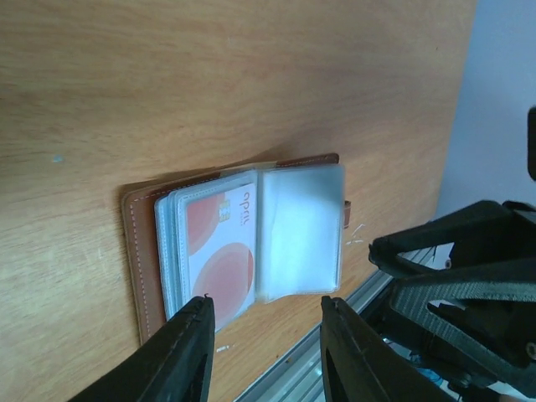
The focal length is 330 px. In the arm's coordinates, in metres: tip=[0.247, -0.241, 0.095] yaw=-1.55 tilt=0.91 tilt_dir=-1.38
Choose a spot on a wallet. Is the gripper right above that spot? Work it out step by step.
Wallet: at (138, 251)
Spot straight below the gripper: (117, 235)
Error right in the picture: about 0.007 m
Error up in the picture: about -0.009 m
Picture right, in the arm's axes = (cos(yaw), sin(yaw)) = (cos(-1.55), sin(-1.55)) = (0.021, -1.000)
Picture up, in the arm's axes = (-sin(yaw), cos(yaw)) = (1.000, 0.021)
Move = error right * picture right + error up * picture up = 0.007 * (0.021, -1.000) + (-0.009) * (1.000, 0.021) = (-0.009, -0.007) m
Target = tip + move = (0.247, -0.241) + (-0.009, -0.007) = (0.238, -0.248) m
Length of the move = sqrt((-0.009)^2 + (-0.007)^2) = 0.011 m
Lined up (within 0.02 m)? 0.011 < 0.02, so yes
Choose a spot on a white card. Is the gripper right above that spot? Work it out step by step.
White card: at (219, 251)
Spot straight below the gripper: (117, 235)
Error right in the picture: about 0.050 m
Error up in the picture: about -0.024 m
Picture right, in the arm's axes = (cos(yaw), sin(yaw)) = (cos(-1.55), sin(-1.55)) = (0.021, -1.000)
Picture up, in the arm's axes = (-sin(yaw), cos(yaw)) = (1.000, 0.021)
Move = error right * picture right + error up * picture up = 0.050 * (0.021, -1.000) + (-0.024) * (1.000, 0.021) = (-0.023, -0.051) m
Target = tip + move = (0.247, -0.241) + (-0.023, -0.051) = (0.224, -0.292) m
Length of the move = sqrt((-0.023)^2 + (-0.051)^2) = 0.056 m
Lined up (within 0.02 m)? 0.056 >= 0.02, so no
